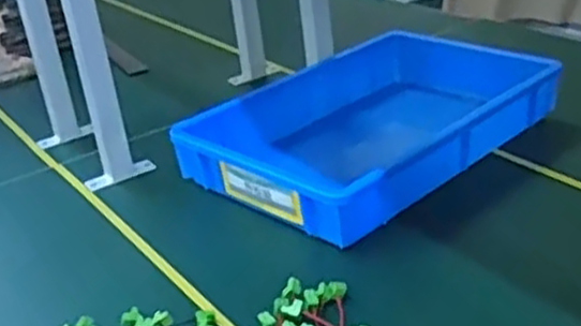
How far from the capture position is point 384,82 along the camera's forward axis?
114.1cm

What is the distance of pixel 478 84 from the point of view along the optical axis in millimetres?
1125

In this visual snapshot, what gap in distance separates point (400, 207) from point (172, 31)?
0.694 m

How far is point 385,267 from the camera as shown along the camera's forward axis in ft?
2.720

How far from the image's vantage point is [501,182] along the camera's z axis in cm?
87.3

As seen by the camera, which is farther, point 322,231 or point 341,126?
point 341,126

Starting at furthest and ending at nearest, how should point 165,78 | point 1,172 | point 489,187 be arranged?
1. point 165,78
2. point 1,172
3. point 489,187

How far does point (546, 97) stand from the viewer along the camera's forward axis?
97.3 centimetres

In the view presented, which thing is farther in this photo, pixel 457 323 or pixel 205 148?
pixel 205 148

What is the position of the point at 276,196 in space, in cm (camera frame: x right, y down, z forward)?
(-1.6, 3.6, 85.5)

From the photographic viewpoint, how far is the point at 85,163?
1067 millimetres

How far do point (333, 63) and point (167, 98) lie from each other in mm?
425

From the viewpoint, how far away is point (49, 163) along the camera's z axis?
1.057 meters

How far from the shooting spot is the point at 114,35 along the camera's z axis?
1.360 meters

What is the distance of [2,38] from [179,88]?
354mm

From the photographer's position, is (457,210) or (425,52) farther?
(425,52)

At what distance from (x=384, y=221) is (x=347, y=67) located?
13.55 inches

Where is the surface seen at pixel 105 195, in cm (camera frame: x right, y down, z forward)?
(-23.0, 4.1, 99.2)

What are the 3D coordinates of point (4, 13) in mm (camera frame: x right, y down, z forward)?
(-515, -270, 1442)

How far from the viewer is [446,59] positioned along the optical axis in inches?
44.59

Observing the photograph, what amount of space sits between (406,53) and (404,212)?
0.354m

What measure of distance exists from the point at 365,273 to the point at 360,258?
1.8 centimetres

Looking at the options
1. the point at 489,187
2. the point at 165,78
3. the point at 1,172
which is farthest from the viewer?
the point at 165,78
